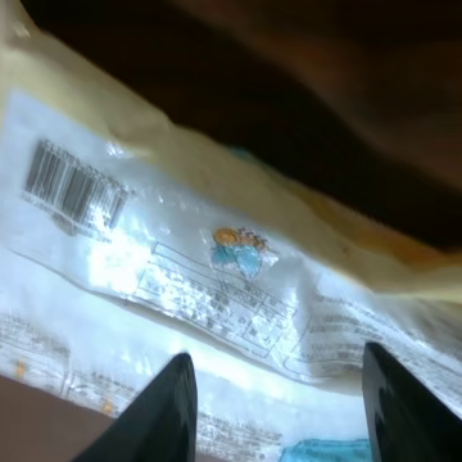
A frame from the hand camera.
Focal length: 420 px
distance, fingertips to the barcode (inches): 3.4
